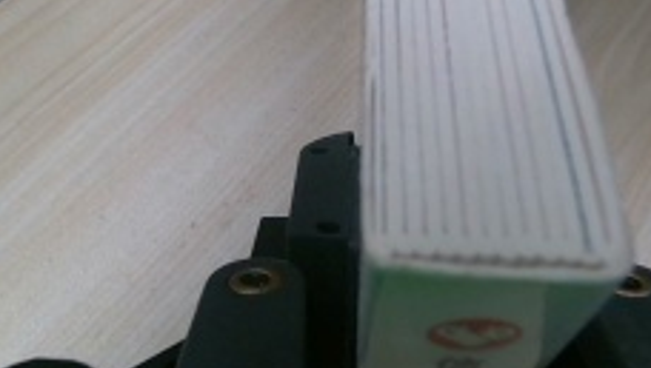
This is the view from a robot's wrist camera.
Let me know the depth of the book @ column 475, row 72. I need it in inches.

2.3 inches

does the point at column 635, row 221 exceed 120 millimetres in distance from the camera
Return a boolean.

True

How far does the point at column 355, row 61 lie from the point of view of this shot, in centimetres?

22.2 centimetres

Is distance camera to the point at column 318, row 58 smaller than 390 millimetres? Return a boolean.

True

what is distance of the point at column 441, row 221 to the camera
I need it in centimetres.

4.9 centimetres

